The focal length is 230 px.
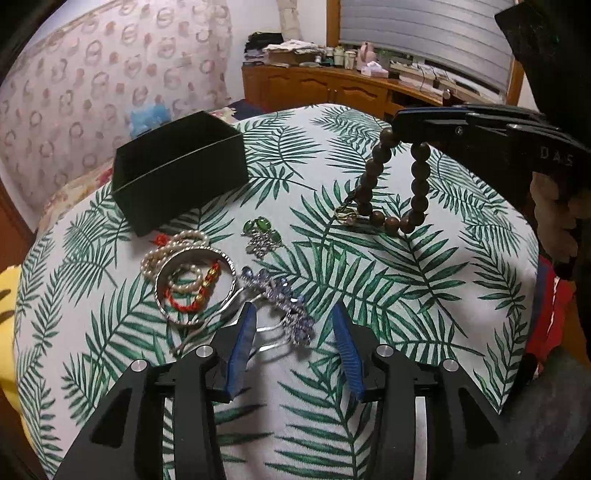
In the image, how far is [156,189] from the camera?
161 millimetres

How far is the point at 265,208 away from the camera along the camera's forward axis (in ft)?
0.657

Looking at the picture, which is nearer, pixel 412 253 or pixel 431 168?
pixel 412 253

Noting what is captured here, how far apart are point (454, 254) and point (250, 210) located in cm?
18.9

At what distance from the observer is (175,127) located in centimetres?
22.9

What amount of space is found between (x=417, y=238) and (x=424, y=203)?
1.84 inches

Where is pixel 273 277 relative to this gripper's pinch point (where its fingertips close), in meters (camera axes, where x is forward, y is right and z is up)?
(0.026, -0.015, 0.017)

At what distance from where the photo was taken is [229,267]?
0.158 m

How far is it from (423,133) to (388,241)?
0.319 feet

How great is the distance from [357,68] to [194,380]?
1776mm

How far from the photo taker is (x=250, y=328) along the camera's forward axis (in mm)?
107

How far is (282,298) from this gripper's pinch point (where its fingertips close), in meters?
0.014

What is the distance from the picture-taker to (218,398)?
64mm

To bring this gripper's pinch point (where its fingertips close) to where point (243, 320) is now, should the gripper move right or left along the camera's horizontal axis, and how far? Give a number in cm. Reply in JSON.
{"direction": "left", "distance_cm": 2.4}

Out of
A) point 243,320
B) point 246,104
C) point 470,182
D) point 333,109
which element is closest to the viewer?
point 243,320

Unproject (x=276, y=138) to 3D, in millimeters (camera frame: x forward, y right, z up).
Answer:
(288, -25, 156)

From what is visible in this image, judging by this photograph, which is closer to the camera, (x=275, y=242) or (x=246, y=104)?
(x=275, y=242)

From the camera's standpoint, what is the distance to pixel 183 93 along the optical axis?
1.451 metres

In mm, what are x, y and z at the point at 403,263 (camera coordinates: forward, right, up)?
(164, 84, -9)

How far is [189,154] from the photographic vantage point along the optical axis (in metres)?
0.161

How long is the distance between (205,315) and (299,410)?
0.276 ft

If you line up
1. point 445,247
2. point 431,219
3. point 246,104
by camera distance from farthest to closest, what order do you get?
point 246,104 > point 431,219 > point 445,247

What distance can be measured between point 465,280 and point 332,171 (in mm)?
174

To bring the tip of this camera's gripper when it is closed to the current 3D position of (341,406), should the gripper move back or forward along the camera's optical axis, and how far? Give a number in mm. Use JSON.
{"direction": "back", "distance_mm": 26}

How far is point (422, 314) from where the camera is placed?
13.7 centimetres

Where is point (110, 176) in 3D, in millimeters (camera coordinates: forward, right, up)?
(802, -913, 371)

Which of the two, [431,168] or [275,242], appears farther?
[431,168]
